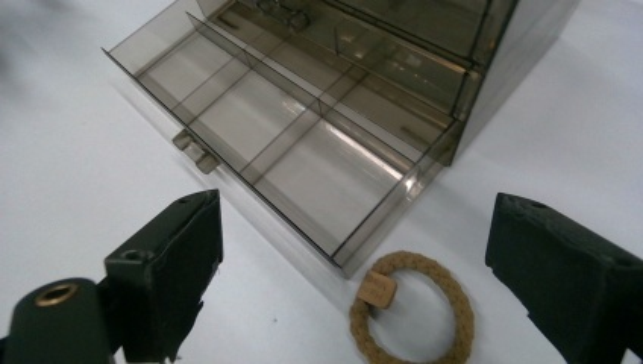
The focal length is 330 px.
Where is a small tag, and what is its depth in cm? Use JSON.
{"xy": [378, 287], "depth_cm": 15.1}
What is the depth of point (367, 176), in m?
0.188
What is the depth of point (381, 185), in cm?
18.4
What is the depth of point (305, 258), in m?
0.172
